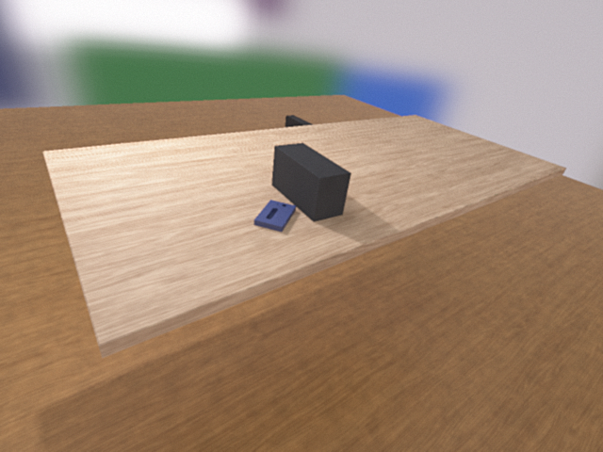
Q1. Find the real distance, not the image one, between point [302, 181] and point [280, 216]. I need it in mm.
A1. 103

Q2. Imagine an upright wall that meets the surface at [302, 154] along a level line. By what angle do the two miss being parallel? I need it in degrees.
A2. 90

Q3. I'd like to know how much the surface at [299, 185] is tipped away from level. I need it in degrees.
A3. 90

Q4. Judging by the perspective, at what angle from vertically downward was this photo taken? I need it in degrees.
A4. 58

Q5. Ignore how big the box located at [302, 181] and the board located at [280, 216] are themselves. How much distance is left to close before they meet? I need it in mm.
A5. 11

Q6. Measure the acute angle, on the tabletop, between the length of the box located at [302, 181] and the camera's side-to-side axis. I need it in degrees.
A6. 57

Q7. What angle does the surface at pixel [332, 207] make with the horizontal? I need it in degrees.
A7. 90

